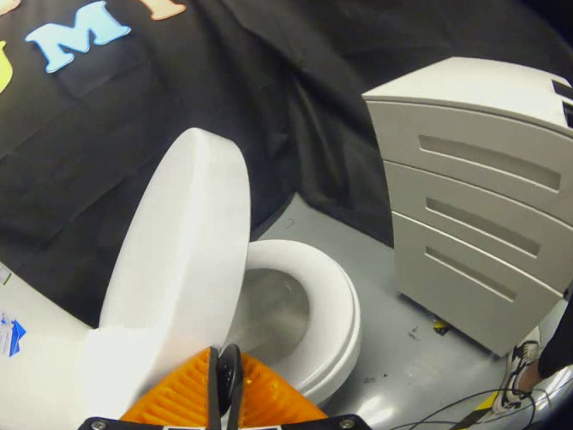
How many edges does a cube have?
Twelve edges

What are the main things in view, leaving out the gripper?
Toilet, pale drawer unit, black cloth, colourful letters, cables

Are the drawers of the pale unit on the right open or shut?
Shut

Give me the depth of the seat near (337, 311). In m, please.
0.326 meters

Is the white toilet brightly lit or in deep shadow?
Brightly lit

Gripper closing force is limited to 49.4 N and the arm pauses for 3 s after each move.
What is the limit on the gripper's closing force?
The gripper's closing force is limited to 49.4 N.

